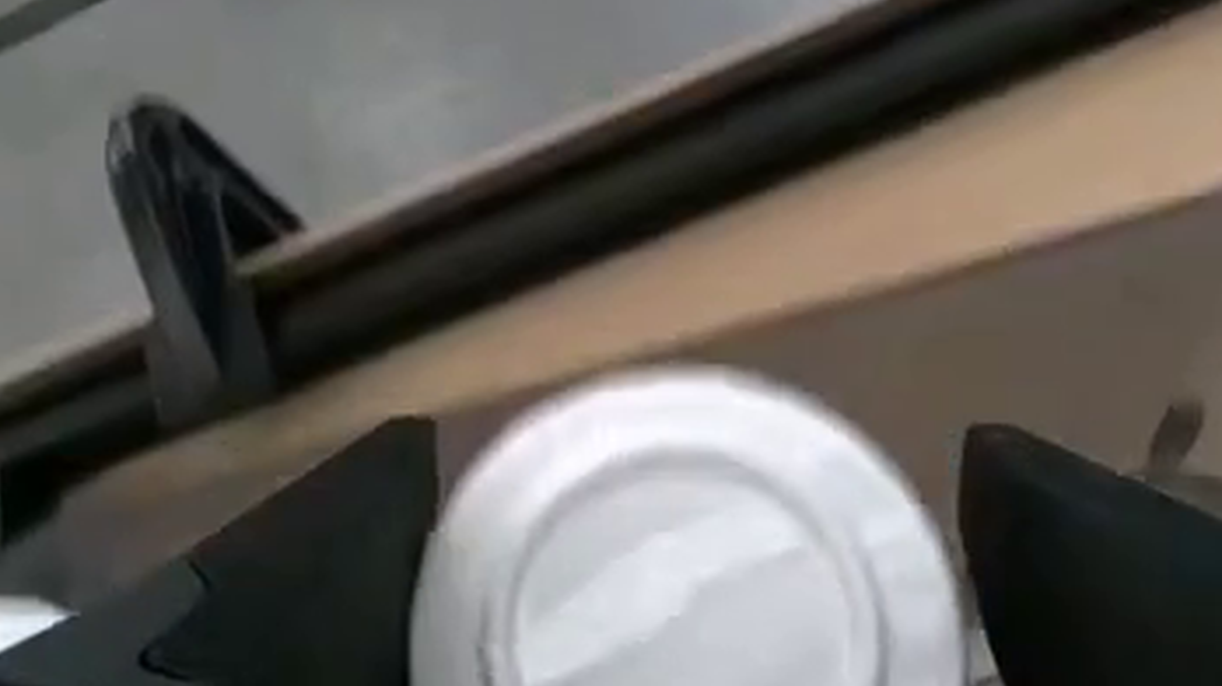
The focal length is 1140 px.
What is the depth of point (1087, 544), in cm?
8.2
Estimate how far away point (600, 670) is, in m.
0.09
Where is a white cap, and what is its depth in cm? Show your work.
Pixel: (684, 638)
Endpoints: (414, 633), (961, 633)
Size in the image = 961 - 414 = 547 px
Real size ≈ 4.2 cm
Depth = focal length × real size / size in the image = 1140 × 4.2 / 547 = 8.8 cm
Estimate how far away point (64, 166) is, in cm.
154.0
